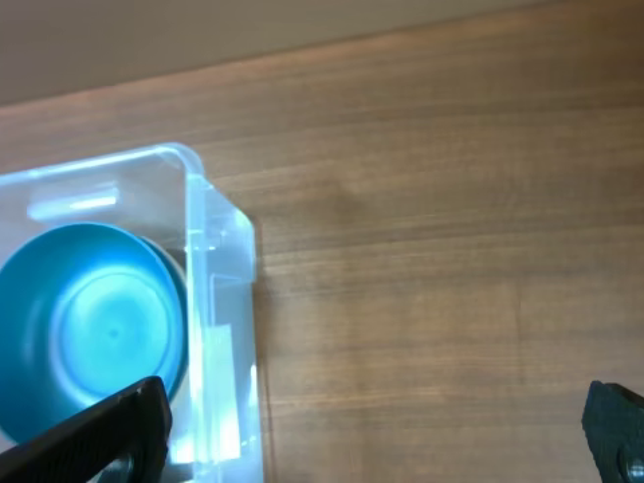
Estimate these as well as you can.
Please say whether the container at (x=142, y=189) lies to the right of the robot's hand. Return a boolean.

false

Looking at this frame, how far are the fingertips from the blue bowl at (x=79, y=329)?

45.0 centimetres

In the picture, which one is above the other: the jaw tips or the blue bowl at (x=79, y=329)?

the blue bowl at (x=79, y=329)

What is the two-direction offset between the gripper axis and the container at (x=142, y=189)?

left by 21.1 centimetres, down by 4.3 centimetres

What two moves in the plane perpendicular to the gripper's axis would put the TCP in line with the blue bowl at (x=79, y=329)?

left by 30.5 centimetres, down by 18.5 centimetres

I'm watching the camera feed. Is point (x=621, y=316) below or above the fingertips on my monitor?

above

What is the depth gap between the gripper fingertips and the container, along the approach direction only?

28.1 centimetres

